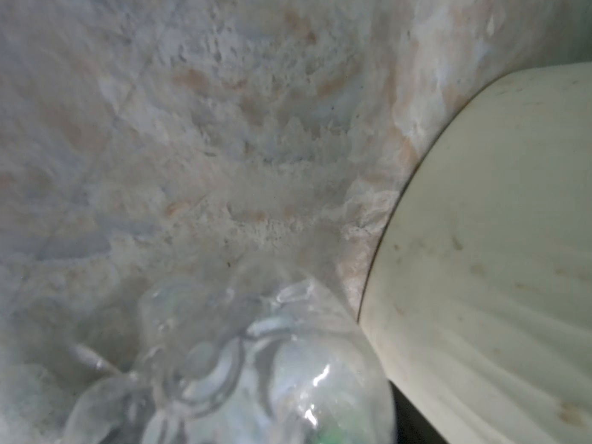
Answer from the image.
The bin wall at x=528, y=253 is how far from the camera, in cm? Roughly 9.7 centimetres.
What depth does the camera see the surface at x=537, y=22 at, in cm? Roughly 16.1 centimetres.
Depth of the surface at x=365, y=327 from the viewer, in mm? Roughly 143 millimetres.
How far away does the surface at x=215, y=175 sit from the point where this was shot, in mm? Roughly 78 millimetres.
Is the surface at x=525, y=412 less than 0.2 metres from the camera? Yes.
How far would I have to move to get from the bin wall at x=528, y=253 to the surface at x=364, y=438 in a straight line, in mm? Roughly 74 millimetres.
